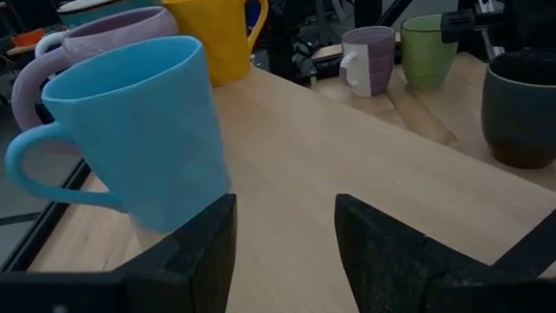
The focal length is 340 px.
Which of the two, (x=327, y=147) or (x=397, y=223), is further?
(x=327, y=147)

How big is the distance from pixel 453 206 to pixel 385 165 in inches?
1.87

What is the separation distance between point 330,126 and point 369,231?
7.02 inches

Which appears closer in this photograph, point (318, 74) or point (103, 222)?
point (103, 222)

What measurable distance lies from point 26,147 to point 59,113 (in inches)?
1.05

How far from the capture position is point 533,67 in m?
0.369

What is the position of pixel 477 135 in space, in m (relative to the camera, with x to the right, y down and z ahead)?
(0.267, -0.029, 0.460)

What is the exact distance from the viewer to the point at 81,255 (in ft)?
1.317

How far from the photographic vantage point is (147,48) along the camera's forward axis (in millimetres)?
211

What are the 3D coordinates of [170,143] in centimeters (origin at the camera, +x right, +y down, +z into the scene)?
(-5.5, -0.7, 16.8)

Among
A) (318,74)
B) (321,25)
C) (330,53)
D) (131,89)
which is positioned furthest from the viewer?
(321,25)

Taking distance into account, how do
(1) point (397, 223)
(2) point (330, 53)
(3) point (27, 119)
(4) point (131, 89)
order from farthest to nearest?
(2) point (330, 53) → (3) point (27, 119) → (4) point (131, 89) → (1) point (397, 223)

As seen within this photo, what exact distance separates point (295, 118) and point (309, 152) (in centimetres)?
5.4

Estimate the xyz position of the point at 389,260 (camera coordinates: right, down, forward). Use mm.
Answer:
(24, 22, 74)

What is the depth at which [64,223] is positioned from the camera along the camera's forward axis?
458 millimetres

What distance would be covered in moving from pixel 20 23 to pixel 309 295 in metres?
4.378

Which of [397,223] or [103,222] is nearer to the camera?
[397,223]

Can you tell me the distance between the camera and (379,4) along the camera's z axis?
1656 millimetres

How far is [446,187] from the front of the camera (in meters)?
0.181

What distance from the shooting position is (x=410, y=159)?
207 millimetres

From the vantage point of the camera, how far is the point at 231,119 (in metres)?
0.294

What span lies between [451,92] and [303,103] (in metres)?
0.376

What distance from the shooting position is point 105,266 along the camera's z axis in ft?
1.249
